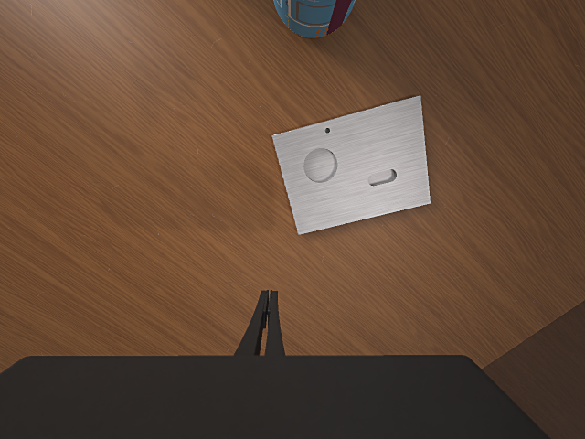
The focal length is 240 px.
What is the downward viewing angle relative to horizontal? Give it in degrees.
~73 degrees

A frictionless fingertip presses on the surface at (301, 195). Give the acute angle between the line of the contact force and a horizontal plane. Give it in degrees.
~90 degrees

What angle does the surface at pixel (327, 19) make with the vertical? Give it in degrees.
~0 degrees

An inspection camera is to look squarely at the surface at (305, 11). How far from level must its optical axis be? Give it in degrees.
~0 degrees

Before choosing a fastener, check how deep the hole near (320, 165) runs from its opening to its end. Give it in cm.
~0.7 cm

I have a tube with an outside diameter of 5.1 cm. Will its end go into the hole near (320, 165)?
no

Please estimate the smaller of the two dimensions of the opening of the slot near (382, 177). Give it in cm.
~1.3 cm

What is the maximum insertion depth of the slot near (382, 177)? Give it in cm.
~0.7 cm

